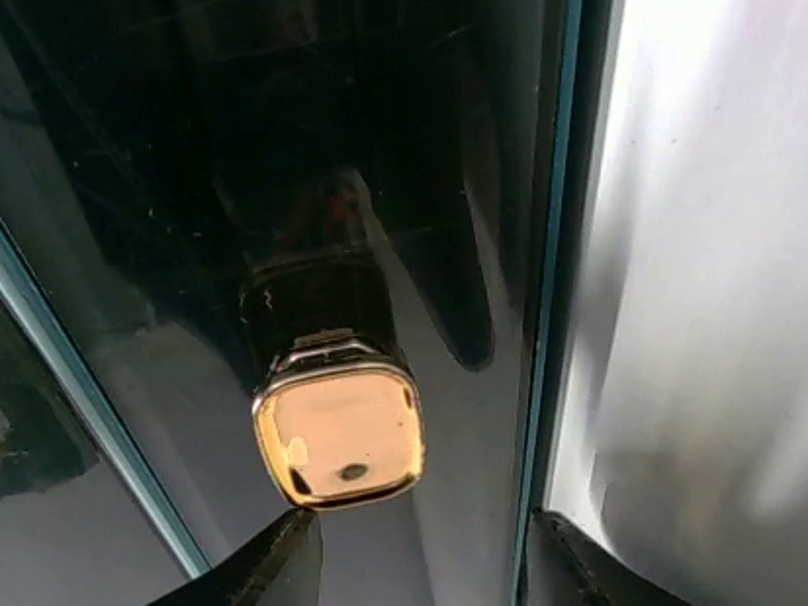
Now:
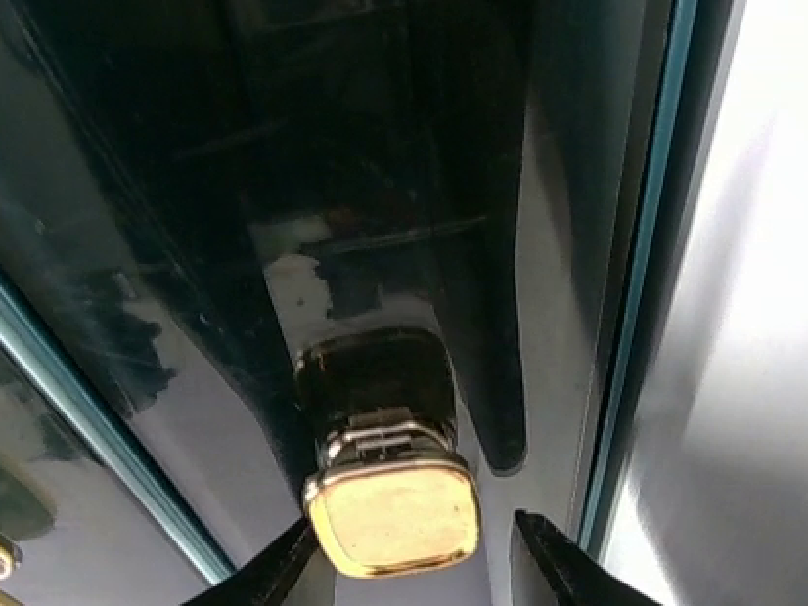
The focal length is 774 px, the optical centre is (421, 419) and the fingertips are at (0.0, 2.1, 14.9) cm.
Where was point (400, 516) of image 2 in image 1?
[346, 433]
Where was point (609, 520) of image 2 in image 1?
[549, 471]
